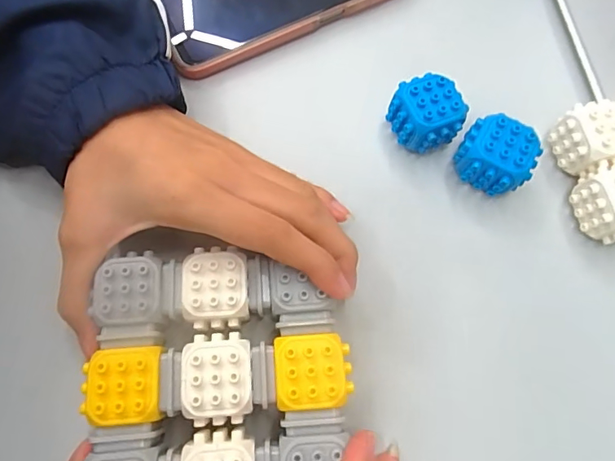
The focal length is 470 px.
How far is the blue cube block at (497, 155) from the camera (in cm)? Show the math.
Opposite edges: (516, 119), (480, 191)
True size ≈ 4.4 cm
Size in pixels = √((516 − 480)² + (191 − 119)²) = 80 px
Distance from the camera = focal length × true size / size in pixels = 470 × 4.4 / 80 = 25.9 cm
